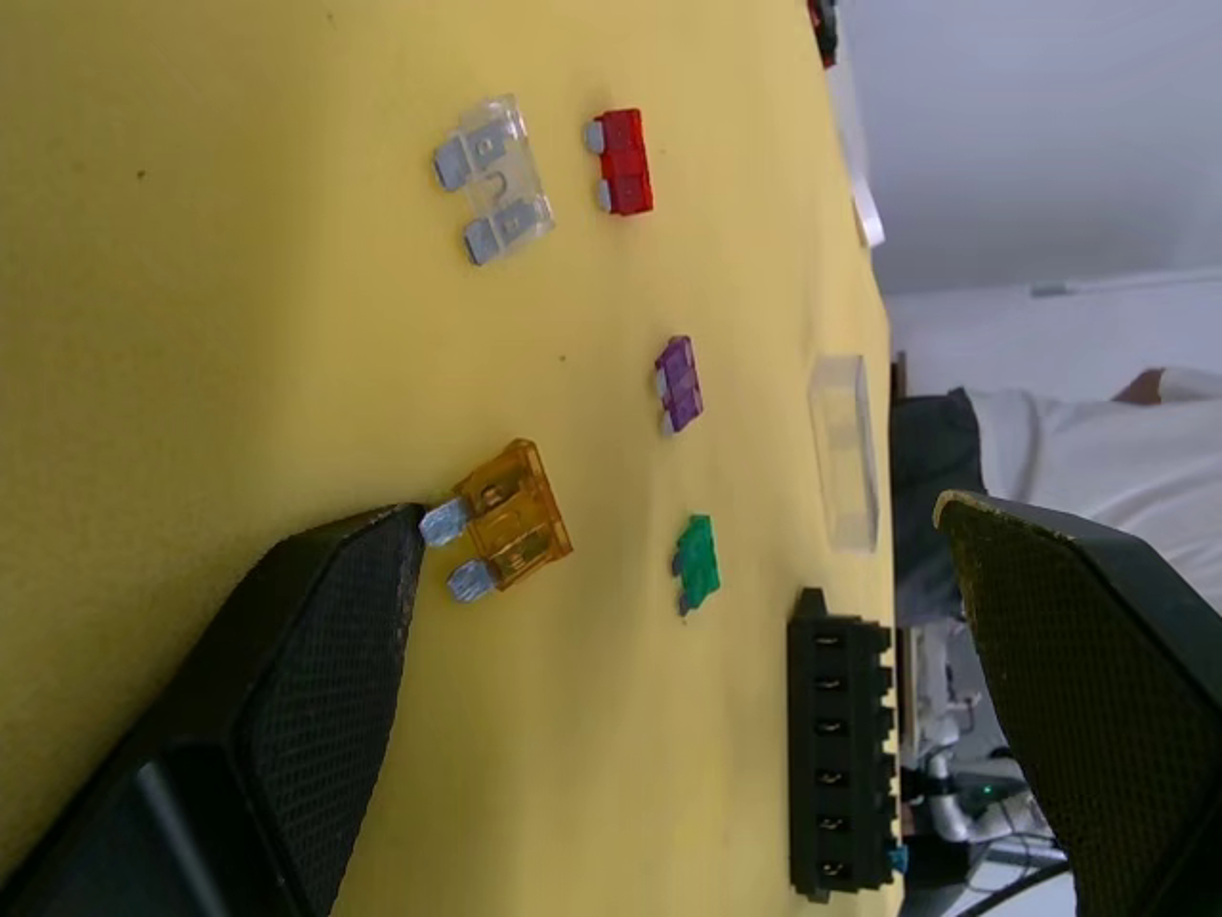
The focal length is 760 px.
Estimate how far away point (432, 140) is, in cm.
10.1
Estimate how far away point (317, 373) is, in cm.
8.2
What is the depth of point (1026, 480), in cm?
95.1
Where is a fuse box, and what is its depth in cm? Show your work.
Position in the image: (842, 763)
Endpoints: (789, 745), (887, 744)
Apparent size = √((887 − 789)² + (745 − 744)²) = 98 px
Actual size ≈ 3.7 cm
Depth = focal length × actual size ÷ apparent size = 760 × 3.7 ÷ 98 = 28.7 cm
